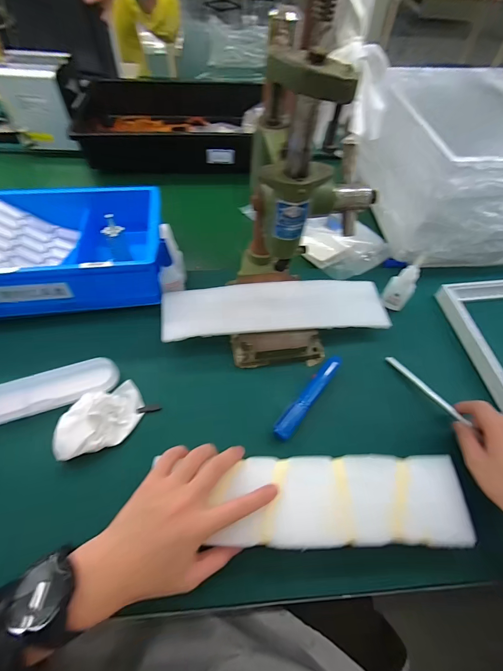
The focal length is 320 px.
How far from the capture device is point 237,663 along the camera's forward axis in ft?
1.22

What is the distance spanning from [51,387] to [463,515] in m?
0.51

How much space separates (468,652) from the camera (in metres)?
0.78

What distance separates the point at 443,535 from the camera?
0.32 metres

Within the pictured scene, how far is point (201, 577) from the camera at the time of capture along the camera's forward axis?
0.30 m

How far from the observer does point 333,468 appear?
33.9cm

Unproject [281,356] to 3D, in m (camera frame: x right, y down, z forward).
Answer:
(0.042, 0.029, 0.443)

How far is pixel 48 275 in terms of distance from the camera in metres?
0.42

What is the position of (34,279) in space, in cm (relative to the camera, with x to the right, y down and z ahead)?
(-29.0, -7.5, 42.0)

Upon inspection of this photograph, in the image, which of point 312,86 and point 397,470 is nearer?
point 312,86

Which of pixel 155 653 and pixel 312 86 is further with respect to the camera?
pixel 155 653

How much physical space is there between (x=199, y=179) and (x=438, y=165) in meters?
0.54

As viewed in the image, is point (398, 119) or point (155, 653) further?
point (398, 119)

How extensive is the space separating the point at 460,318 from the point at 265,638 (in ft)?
1.68

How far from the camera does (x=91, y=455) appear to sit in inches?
15.05

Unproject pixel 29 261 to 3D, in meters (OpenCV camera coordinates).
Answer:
(-0.340, -0.114, 0.484)

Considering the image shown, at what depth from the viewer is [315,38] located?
21.2 cm

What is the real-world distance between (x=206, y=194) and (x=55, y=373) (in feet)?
1.87

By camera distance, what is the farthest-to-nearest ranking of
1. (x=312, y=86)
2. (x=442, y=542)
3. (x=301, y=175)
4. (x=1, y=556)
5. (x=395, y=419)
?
(x=1, y=556) > (x=395, y=419) > (x=442, y=542) > (x=301, y=175) > (x=312, y=86)

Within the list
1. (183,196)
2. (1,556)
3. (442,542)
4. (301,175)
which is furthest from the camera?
(183,196)

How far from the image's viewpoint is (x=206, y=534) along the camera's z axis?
293 millimetres

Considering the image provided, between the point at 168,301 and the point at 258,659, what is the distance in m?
0.46

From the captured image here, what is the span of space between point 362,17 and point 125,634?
1229mm
